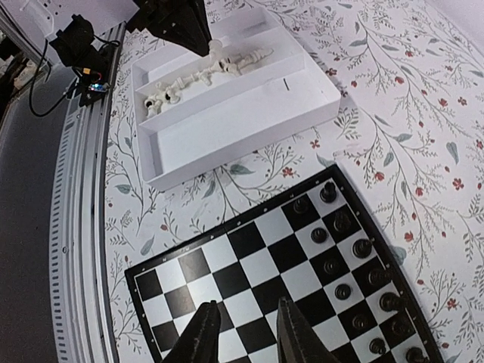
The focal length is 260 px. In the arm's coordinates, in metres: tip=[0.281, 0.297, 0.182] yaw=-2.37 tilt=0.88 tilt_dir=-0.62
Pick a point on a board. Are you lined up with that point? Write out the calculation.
Board: at (310, 246)
Going straight down, the gripper lands at: (281, 296)
Gap right in the image ≈ 0.033 m
Gap up in the image ≈ 0.049 m
Image right, in the arm's axes = (cos(yaw), sin(yaw)) = (cos(-2.37), sin(-2.37)) = (-0.717, -0.697)
Image up, in the arm's axes = (-sin(yaw), cos(yaw)) = (0.697, -0.717)
Move = gap right × image right + gap up × image up = 0.033 × (-0.717, -0.697) + 0.049 × (0.697, -0.717) = (0.010, -0.058) m
Goal = tip + move = (0.281, 0.297) + (0.010, -0.058) = (0.291, 0.239) m
Distance to move = √(0.010² + (-0.058)²) = 0.059 m
Lined up (within 0.02 m)? 0.059 ≥ 0.02, so no
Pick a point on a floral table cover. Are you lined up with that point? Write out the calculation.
Floral table cover: at (405, 136)
Going straight down, the gripper lands at: (281, 296)
Gap right in the image ≈ 0.175 m
Gap up in the image ≈ 0.171 m
Image right, in the arm's axes = (cos(yaw), sin(yaw)) = (cos(-2.37), sin(-2.37)) = (-0.717, -0.697)
Image up, in the arm's axes = (-sin(yaw), cos(yaw)) = (0.697, -0.717)
Move = gap right × image right + gap up × image up = 0.175 × (-0.717, -0.697) + 0.171 × (0.697, -0.717) = (-0.006, -0.245) m
Goal = tip + move = (0.281, 0.297) + (-0.006, -0.245) = (0.275, 0.052) m
Distance to move = √((-0.006)² + (-0.245)²) = 0.245 m
Lined up (within 0.02 m)? 0.245 ≥ 0.02, so no
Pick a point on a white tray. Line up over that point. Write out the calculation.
White tray: at (283, 94)
Going straight down, the gripper lands at: (281, 296)
Gap right in the image ≈ 0.022 m
Gap up in the image ≈ 0.258 m
Image right, in the arm's axes = (cos(yaw), sin(yaw)) = (cos(-2.37), sin(-2.37)) = (-0.717, -0.697)
Image up, in the arm's axes = (-sin(yaw), cos(yaw)) = (0.697, -0.717)
Move = gap right × image right + gap up × image up = 0.022 × (-0.717, -0.697) + 0.258 × (0.697, -0.717) = (0.164, -0.200) m
Goal = tip + move = (0.281, 0.297) + (0.164, -0.200) = (0.445, 0.097) m
Distance to move = √(0.164² + (-0.200)²) = 0.259 m
Lined up before moving (within 0.02 m)? 0.259 ≥ 0.02, so no
